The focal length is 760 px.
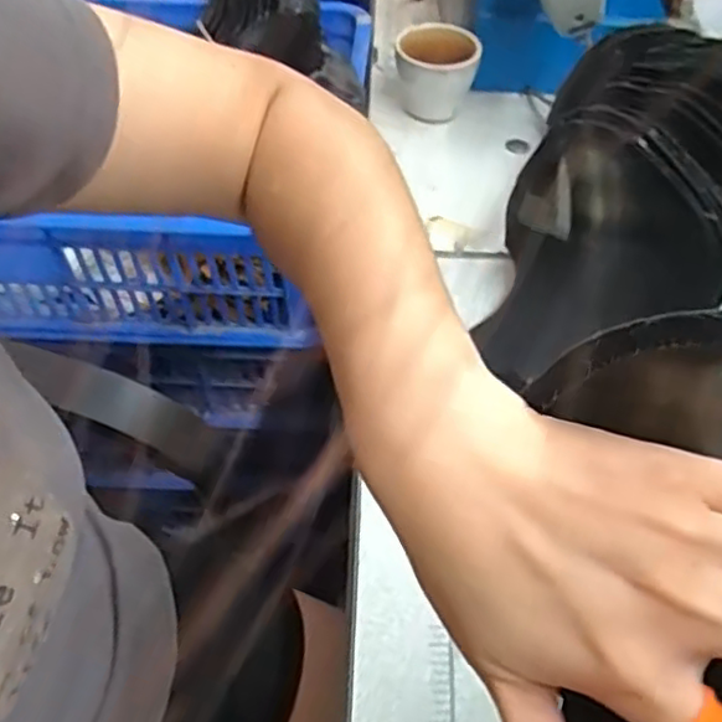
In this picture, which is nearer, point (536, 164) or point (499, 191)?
point (536, 164)

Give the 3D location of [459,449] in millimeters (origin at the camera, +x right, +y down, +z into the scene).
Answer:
(28, 25, 210)

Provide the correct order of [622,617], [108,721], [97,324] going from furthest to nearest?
[97,324], [108,721], [622,617]

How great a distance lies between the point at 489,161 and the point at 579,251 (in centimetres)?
27.2

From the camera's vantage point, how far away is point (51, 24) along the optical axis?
0.28 meters

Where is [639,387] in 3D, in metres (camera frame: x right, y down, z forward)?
(0.080, 0.008, 0.210)

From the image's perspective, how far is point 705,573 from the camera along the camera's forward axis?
19.7 centimetres

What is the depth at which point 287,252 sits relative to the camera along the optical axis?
32.4cm

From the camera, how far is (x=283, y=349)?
0.74 meters

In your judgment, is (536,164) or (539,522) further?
(536,164)

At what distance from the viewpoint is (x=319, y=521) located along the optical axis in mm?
601

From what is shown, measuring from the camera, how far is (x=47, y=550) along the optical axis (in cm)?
30.9

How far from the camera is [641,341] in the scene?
19.8 centimetres

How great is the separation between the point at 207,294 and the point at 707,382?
556 mm

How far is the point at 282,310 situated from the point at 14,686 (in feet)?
1.47

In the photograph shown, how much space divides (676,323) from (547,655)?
9.6 cm

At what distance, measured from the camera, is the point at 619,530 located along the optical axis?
20.0 centimetres

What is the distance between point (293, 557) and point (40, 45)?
427mm

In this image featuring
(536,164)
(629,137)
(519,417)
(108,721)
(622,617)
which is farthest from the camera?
(536,164)

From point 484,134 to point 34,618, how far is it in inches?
23.30

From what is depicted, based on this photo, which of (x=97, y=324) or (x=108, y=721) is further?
(x=97, y=324)

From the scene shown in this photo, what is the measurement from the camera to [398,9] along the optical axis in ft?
2.90

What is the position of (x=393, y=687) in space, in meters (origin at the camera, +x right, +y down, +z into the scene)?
(0.018, 0.176, 0.406)
